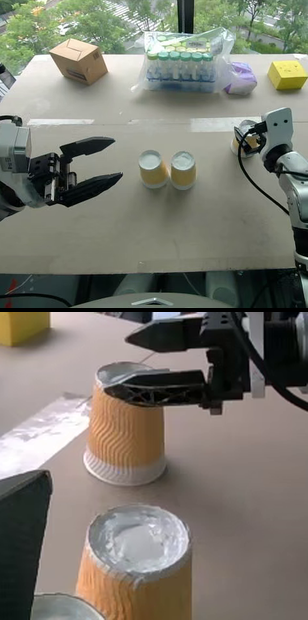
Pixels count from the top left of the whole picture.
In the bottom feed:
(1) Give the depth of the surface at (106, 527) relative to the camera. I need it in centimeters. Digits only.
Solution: 26.5
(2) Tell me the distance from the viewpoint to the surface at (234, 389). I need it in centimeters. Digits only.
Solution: 35.7
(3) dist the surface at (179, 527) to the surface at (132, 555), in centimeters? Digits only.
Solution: 3.1
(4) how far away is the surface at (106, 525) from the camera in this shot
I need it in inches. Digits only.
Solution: 10.5
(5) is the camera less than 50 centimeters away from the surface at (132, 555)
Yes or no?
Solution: yes
